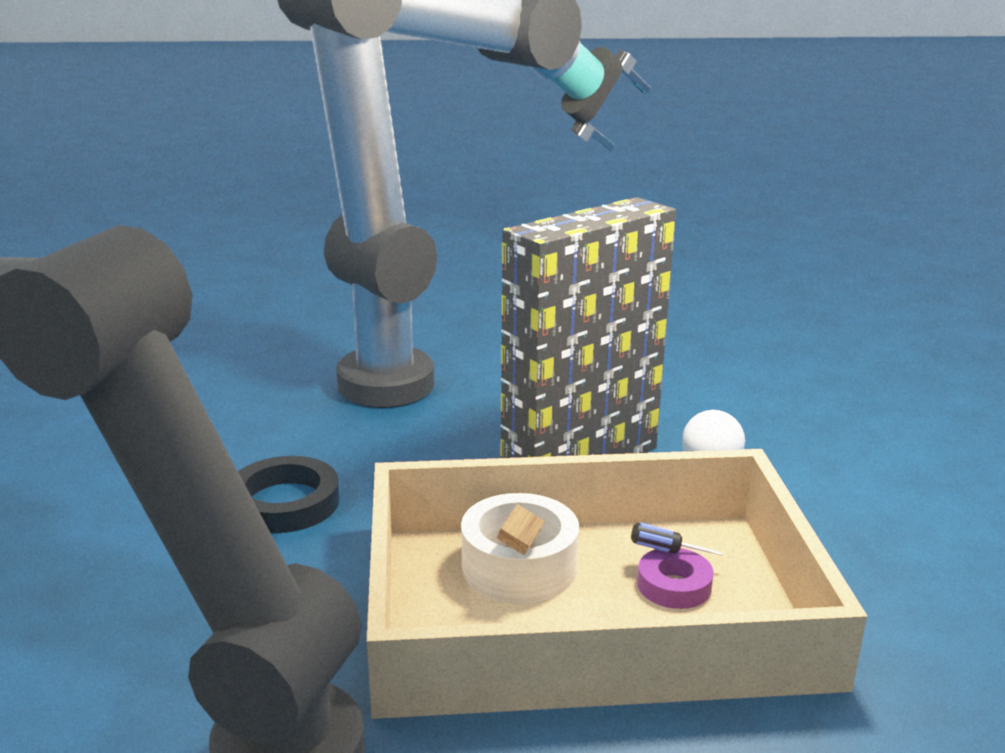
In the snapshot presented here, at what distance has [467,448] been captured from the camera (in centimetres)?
117.7

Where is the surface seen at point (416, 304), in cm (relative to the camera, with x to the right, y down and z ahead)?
(-13.0, -10.9, 157.6)

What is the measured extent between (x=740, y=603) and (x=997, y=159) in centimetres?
193.3

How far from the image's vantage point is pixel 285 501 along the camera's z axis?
1074 mm

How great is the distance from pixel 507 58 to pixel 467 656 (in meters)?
0.780

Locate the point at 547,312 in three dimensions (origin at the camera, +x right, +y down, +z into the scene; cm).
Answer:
(4.3, -6.1, 99.2)

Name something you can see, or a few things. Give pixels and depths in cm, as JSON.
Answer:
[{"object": "box", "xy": [584, 330], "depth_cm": 103.5}]

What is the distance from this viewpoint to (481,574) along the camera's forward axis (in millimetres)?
921

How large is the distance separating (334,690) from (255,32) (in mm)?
3828

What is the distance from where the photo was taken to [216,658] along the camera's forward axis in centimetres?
66.9

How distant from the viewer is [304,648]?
677 mm

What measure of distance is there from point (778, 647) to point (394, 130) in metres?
2.111

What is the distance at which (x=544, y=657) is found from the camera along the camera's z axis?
78.5 cm

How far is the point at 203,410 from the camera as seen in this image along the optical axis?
2.186ft

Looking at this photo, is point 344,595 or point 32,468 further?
point 32,468

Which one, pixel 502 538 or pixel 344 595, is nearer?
pixel 344 595

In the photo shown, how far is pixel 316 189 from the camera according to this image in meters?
2.160

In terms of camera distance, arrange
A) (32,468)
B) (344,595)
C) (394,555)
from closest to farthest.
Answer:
(344,595), (394,555), (32,468)
